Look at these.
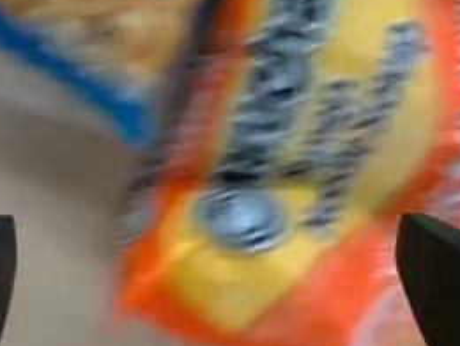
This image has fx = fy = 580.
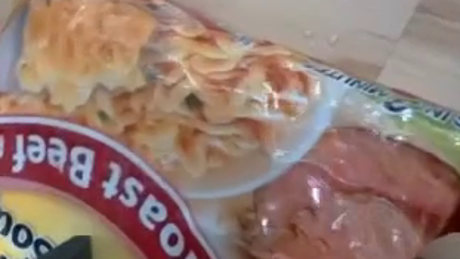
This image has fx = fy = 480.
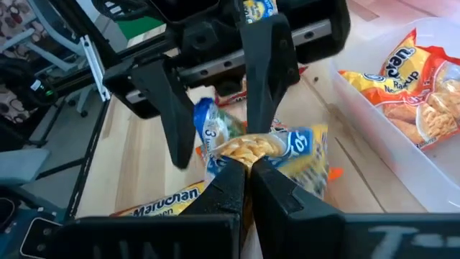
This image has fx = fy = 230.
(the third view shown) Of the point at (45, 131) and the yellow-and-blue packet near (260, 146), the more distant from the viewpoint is the point at (45, 131).
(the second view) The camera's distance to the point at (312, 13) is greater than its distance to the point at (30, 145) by 22 millimetres.
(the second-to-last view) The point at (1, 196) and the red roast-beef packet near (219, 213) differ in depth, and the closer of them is the red roast-beef packet near (219, 213).
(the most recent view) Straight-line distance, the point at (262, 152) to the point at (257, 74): 52 millimetres.
